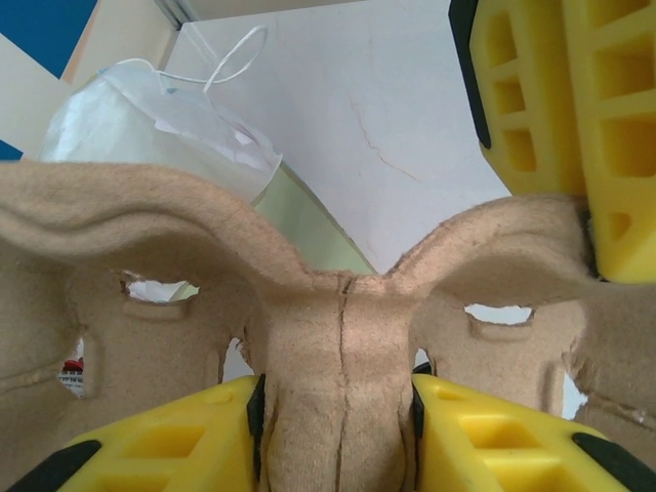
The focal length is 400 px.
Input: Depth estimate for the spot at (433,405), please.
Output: roughly 2.9 inches
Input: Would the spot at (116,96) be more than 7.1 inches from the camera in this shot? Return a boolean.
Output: true
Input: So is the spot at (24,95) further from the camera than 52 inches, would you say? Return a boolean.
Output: false
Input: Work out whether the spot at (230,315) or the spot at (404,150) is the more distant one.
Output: the spot at (404,150)
